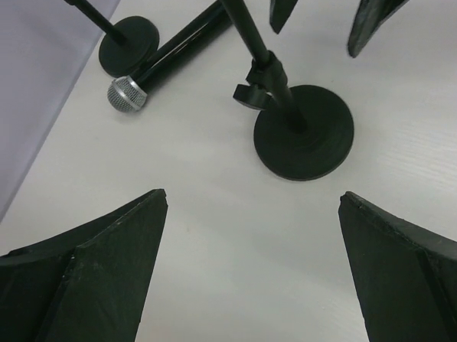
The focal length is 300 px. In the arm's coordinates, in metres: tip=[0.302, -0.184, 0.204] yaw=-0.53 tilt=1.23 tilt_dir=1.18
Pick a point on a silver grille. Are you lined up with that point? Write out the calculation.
Silver grille: at (127, 96)
Where the gripper would land, going straight down: (317, 234)
Error right in the image ≈ -0.232 m
Error up in the image ≈ 0.185 m
Image right, in the arm's axes = (cos(yaw), sin(yaw)) = (cos(-0.53), sin(-0.53)) = (0.863, -0.506)
Image up, in the arm's axes = (-sin(yaw), cos(yaw)) = (0.506, 0.863)
Move = error right × image right + error up × image up = -0.232 × (0.863, -0.506) + 0.185 × (0.506, 0.863) = (-0.107, 0.277) m
Target = tip + move = (0.302, -0.184) + (-0.107, 0.277) = (0.195, 0.093) m
Distance to move = √((-0.107)² + 0.277²) = 0.297 m
Lined up (within 0.02 m)? 0.297 ≥ 0.02, so no
